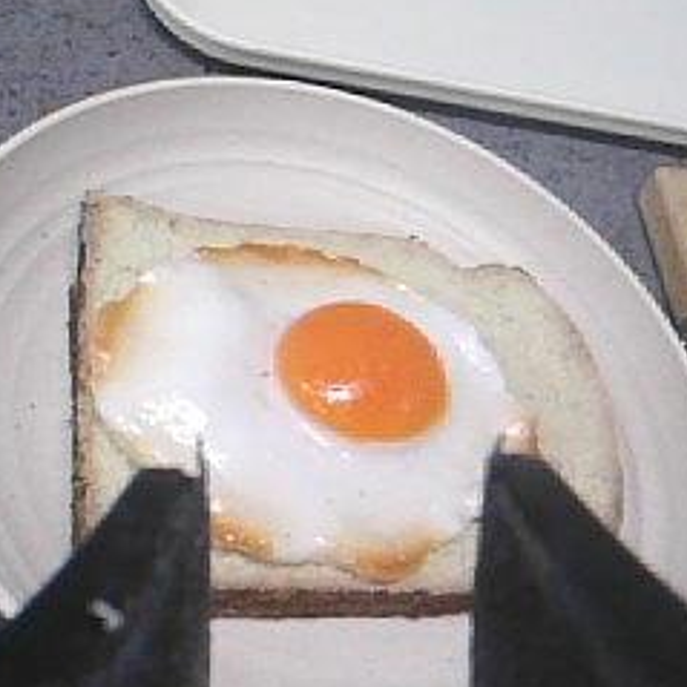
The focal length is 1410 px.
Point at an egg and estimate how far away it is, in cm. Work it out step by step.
Pixel: (340, 400)
Edge pixels: (171, 262), (448, 538)
Apparent size = sqrt((448 - 171)^2 + (538 - 262)^2) = 391 px
True size: about 9.0 cm
Depth = focal length * true size / apparent size = 1410 * 9.0 / 391 = 32.5 cm
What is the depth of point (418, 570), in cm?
30.6
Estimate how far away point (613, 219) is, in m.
0.437
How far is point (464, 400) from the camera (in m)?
0.336
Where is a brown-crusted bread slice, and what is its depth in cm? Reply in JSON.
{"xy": [127, 237], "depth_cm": 34.0}
